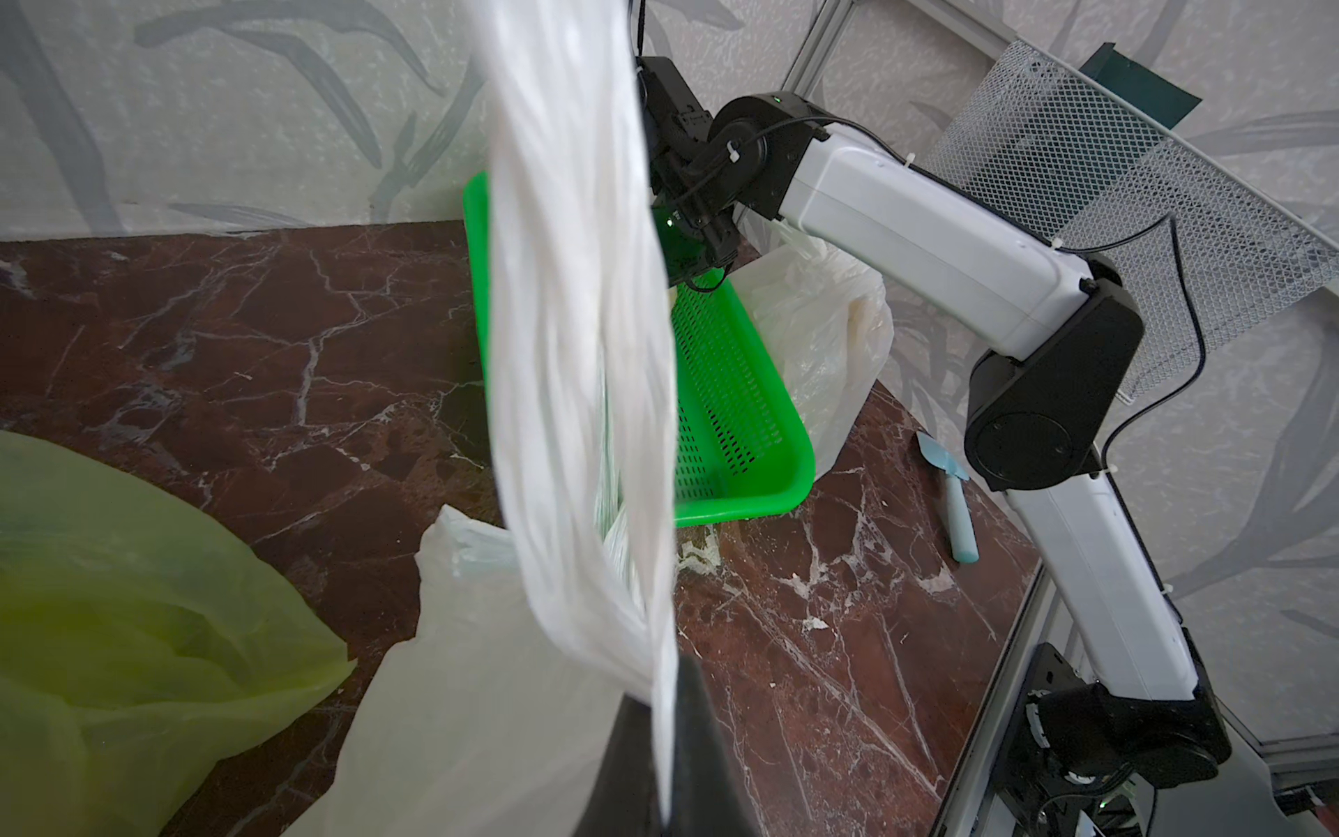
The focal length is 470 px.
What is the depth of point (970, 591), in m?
0.535
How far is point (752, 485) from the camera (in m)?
0.444
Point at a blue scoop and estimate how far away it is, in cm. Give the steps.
Pixel: (955, 503)
Endpoints: (939, 443), (975, 561)
Apparent size = sqrt((975 - 939)**2 + (561 - 443)**2) = 123 px
Physical size ~ 15.7 cm
Depth = focal length * physical size / apparent size = 470 * 15.7 / 123 = 60.0 cm
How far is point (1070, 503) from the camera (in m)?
0.321
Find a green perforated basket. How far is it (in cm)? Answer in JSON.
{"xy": [746, 455], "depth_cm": 45.9}
